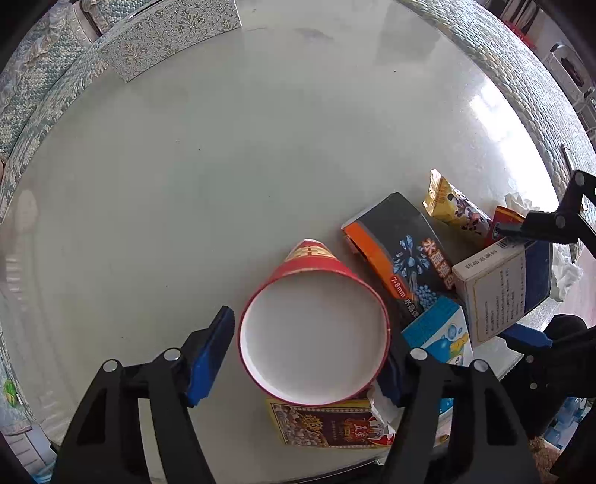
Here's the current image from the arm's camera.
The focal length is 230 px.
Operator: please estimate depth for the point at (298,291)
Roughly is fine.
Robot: 7 centimetres
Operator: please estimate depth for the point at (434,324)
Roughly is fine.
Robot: 11 centimetres
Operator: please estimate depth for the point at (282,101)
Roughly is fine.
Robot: 17 centimetres
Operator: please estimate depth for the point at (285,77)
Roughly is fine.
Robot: 17 centimetres
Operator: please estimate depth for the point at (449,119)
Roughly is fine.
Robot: 16 centimetres
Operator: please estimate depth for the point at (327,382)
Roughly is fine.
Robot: 7 centimetres
